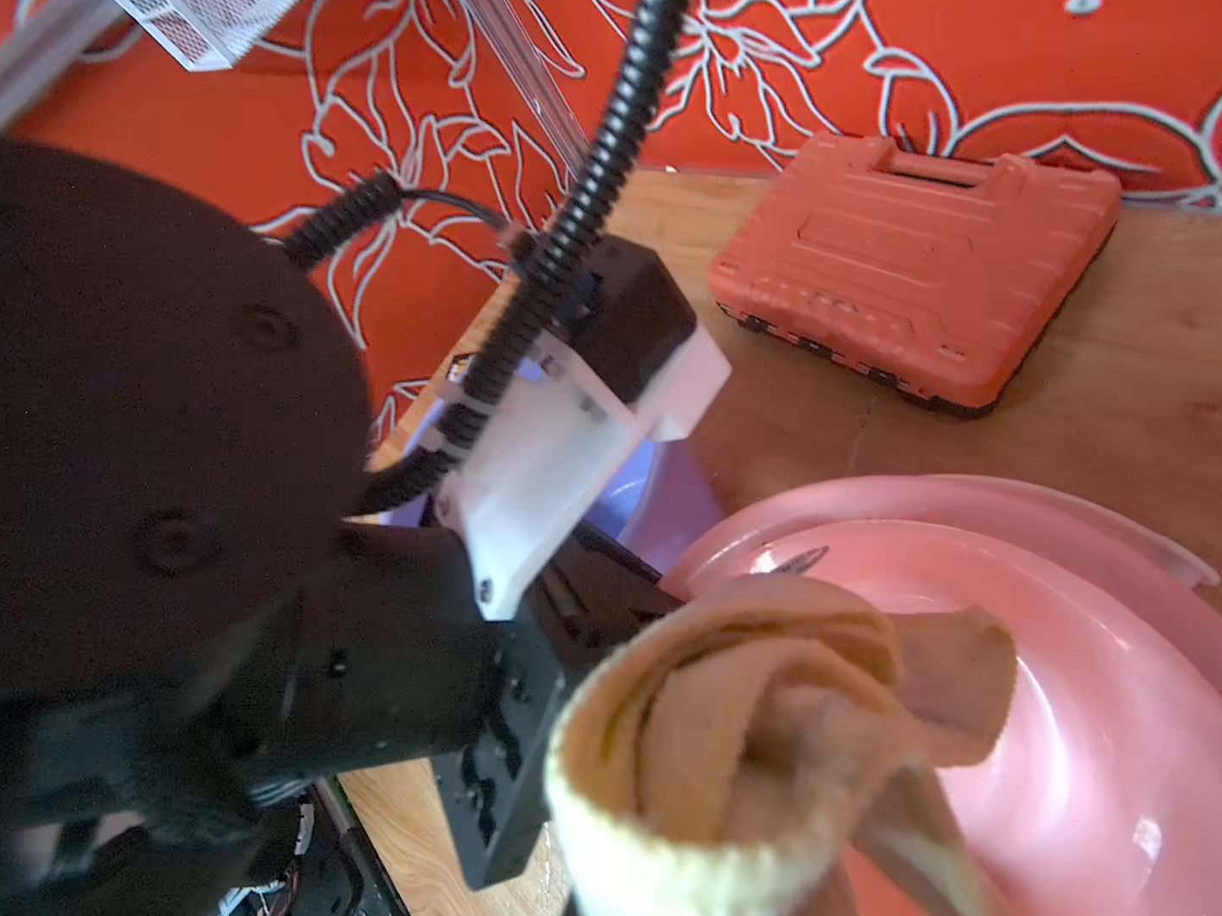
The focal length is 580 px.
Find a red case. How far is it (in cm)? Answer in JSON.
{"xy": [900, 262], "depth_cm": 45.1}
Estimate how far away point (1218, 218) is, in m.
0.418
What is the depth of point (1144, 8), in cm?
37.7
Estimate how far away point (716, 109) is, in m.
0.673
